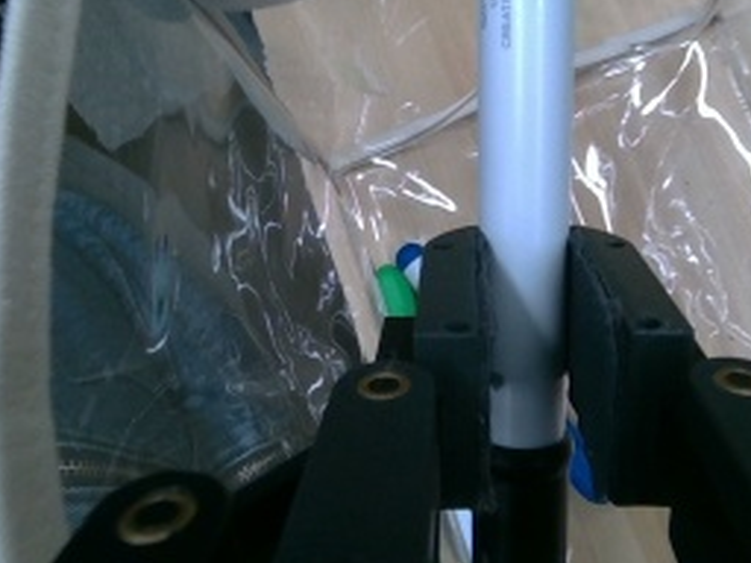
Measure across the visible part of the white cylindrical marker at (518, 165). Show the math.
Actual span ≈ 1.3 cm
Edge pixels: (482, 165), (567, 165)
Span in the image = 567 - 482 = 85 px
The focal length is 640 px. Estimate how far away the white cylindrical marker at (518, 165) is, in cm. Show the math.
Distance = focal length * actual span / span in the image = 640 * 1.3 / 85 = 9.8 cm
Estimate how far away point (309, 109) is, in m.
0.313
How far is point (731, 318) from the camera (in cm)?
27.6
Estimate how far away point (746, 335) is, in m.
0.274
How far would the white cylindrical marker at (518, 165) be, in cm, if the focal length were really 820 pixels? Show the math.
Distance = focal length * actual span / span in the image = 820 * 1.3 / 85 = 12.5 cm
